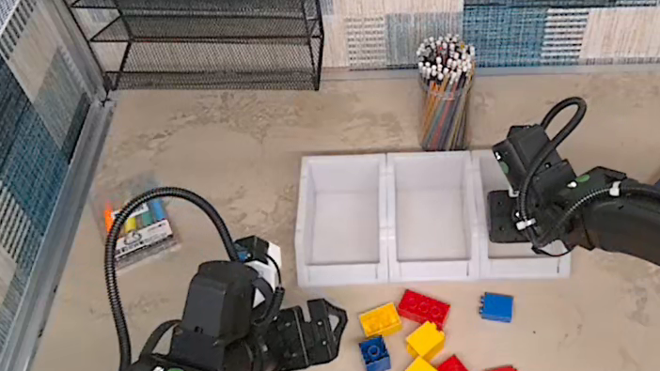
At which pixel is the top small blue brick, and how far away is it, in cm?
(493, 307), 94.5 cm
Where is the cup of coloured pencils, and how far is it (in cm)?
(447, 64), 98.1 cm
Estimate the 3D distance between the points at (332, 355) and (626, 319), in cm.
41.3
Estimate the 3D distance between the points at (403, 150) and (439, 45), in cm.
20.3
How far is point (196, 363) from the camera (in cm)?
64.5
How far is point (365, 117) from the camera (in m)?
1.165
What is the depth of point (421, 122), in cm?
108.8
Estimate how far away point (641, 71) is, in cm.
123.9
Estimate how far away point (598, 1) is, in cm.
117.5
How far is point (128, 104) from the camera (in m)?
1.201
